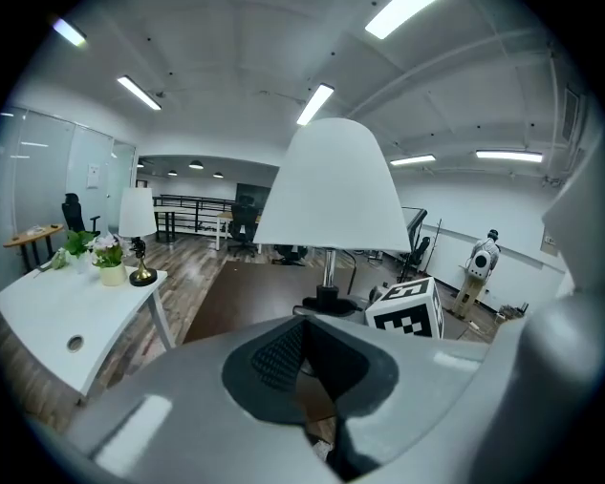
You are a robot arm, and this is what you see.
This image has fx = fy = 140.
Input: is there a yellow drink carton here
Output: nope
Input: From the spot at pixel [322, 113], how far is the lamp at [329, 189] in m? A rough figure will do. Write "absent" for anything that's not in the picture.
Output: 3.6m
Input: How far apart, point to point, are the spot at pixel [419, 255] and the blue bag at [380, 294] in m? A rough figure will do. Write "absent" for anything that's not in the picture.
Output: absent
